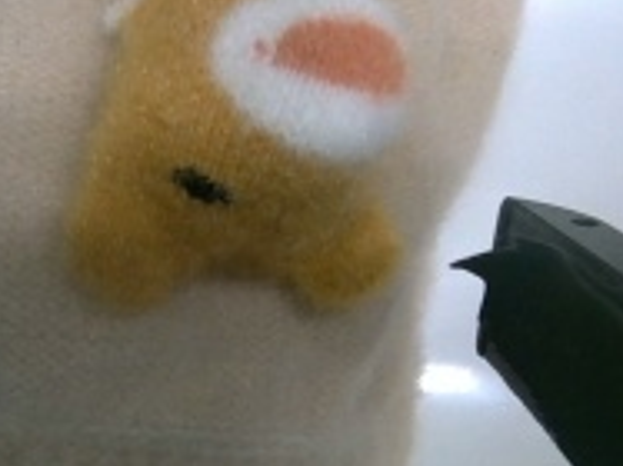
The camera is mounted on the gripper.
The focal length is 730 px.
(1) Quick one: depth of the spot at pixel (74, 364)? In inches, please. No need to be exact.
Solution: 3
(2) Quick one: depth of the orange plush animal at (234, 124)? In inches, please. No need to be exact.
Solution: 3
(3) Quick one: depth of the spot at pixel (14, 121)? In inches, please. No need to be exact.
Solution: 3
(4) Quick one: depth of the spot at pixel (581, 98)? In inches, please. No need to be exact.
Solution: 6
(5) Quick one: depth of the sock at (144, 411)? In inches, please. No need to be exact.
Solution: 3
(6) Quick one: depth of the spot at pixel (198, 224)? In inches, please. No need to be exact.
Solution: 3
